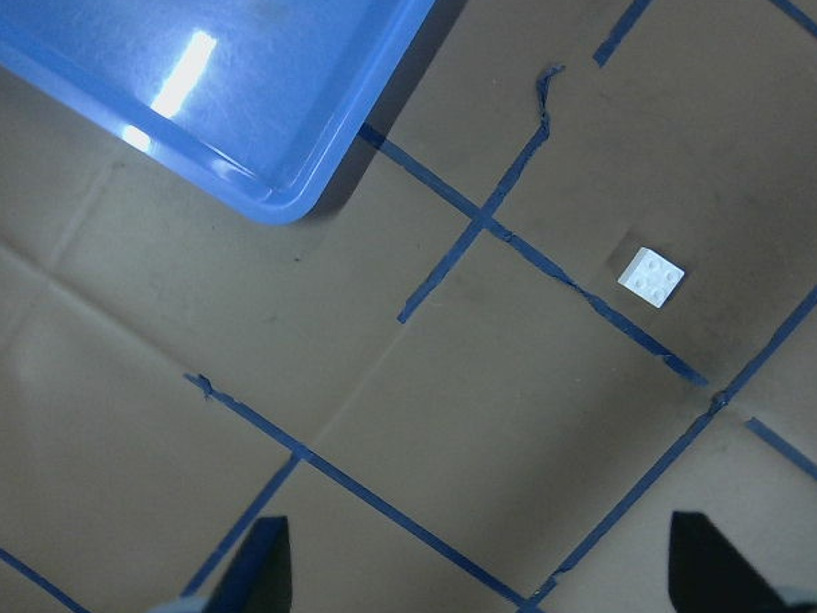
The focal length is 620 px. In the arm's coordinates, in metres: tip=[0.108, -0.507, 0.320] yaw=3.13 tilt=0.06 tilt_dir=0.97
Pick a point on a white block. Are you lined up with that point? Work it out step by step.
White block: at (652, 277)
Spot straight below the gripper: (460, 311)
Offset right in the picture: about 0.140 m
Offset up in the picture: about 0.027 m
Picture right, in the arm's axes = (cos(yaw), sin(yaw)) = (cos(3.13), sin(3.13)) = (-1.000, 0.012)
Picture up, in the arm's axes = (-sin(yaw), cos(yaw)) = (-0.012, -1.000)
Move = offset right * picture right + offset up * picture up = 0.140 * (-1.000, 0.012) + 0.027 * (-0.012, -1.000) = (-0.140, -0.025) m
Goal = tip + move = (0.108, -0.507) + (-0.140, -0.025) = (-0.032, -0.532) m
Distance to move = sqrt((-0.140)^2 + (-0.025)^2) = 0.142 m
Lined up (within 0.02 m)? 0.142 >= 0.02, so no
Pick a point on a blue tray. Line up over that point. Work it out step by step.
Blue tray: at (246, 82)
Spot straight below the gripper: (460, 311)
Offset right in the picture: about -0.152 m
Offset up in the picture: about 0.171 m
Picture right, in the arm's axes = (cos(yaw), sin(yaw)) = (cos(3.13), sin(3.13)) = (-1.000, 0.012)
Picture up, in the arm's axes = (-sin(yaw), cos(yaw)) = (-0.012, -1.000)
Move = offset right * picture right + offset up * picture up = -0.152 * (-1.000, 0.012) + 0.171 * (-0.012, -1.000) = (0.150, -0.173) m
Goal = tip + move = (0.108, -0.507) + (0.150, -0.173) = (0.258, -0.680) m
Distance to move = sqrt(0.150^2 + (-0.173)^2) = 0.229 m
Already lined up (within 0.02 m)? 0.229 >= 0.02, so no
